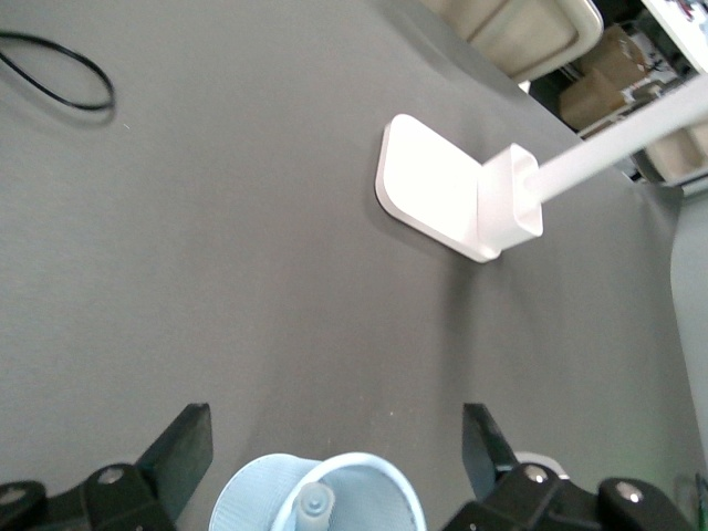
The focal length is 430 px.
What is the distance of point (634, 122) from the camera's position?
13.93 inches

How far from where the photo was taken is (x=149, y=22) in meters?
0.33

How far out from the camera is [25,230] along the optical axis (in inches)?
9.50

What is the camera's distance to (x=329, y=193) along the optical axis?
0.38m

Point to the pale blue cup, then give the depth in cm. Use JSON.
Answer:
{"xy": [249, 503], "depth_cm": 25.1}

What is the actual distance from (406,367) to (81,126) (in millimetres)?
300

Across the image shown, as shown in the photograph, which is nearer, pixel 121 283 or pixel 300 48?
pixel 121 283

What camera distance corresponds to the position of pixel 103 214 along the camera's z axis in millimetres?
268

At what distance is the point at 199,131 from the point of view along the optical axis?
0.33 m

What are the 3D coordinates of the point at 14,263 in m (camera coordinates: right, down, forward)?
(-0.189, -0.002, 0.234)

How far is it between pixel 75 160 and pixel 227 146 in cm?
10.5

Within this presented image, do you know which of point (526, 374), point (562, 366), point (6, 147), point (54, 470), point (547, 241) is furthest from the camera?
point (547, 241)

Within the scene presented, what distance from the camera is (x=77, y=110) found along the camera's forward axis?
0.28m

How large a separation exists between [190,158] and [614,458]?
1.857ft

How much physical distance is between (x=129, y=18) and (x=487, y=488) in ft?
1.25

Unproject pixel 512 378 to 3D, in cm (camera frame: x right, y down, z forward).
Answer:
(16.3, 11.7, 44.5)

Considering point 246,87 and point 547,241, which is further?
point 547,241

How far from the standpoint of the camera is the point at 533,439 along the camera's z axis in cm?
43.5
